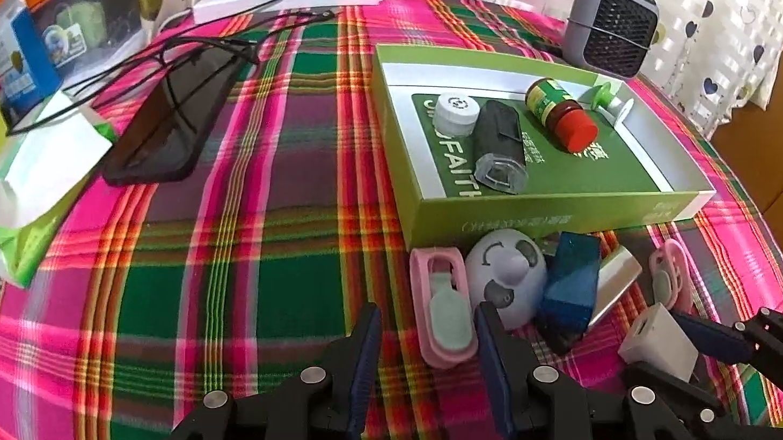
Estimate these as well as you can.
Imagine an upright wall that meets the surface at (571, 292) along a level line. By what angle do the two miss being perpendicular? 22 degrees
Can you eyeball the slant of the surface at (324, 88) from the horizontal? 0 degrees
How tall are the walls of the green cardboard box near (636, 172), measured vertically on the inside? 3.4 centimeters
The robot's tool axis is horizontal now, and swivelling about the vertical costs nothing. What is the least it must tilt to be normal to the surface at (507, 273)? 73 degrees
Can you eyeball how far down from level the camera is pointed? 53 degrees
